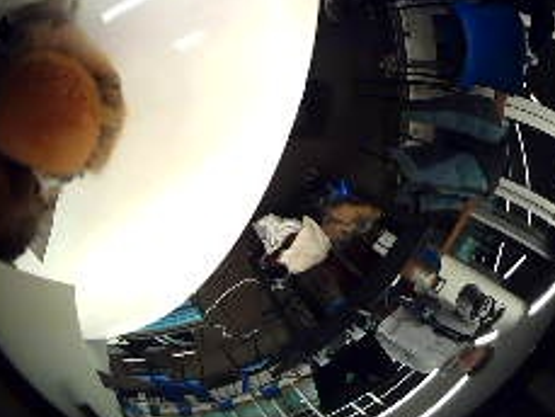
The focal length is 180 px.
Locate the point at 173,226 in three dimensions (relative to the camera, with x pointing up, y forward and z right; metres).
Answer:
(-0.023, 0.163, -0.100)

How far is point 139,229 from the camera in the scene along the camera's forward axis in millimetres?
147

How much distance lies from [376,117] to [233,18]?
169.9 cm

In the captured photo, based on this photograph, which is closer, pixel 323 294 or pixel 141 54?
pixel 141 54

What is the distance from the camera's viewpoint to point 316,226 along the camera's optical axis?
1.13m

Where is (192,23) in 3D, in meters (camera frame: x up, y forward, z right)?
(0.126, 0.072, -0.061)

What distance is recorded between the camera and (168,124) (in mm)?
111

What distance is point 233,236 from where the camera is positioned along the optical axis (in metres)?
0.21

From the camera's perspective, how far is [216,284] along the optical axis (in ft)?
4.60

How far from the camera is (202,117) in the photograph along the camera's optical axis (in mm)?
120

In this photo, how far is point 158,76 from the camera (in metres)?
0.09

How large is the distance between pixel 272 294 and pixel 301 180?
746 millimetres

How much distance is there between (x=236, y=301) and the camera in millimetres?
1709

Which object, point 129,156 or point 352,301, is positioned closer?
point 129,156

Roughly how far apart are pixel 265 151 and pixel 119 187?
136mm

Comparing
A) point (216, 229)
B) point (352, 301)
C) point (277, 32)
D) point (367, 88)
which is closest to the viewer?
point (277, 32)

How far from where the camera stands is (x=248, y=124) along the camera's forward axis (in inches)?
5.61

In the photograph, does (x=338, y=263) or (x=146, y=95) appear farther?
(x=338, y=263)

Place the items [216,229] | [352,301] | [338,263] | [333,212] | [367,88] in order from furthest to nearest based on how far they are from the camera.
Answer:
[338,263]
[367,88]
[333,212]
[352,301]
[216,229]

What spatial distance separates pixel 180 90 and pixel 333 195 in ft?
3.37

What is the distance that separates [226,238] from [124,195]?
115 mm

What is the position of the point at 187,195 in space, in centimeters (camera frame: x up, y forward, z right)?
(0.9, 15.2, -8.0)

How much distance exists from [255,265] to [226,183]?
119.0 centimetres
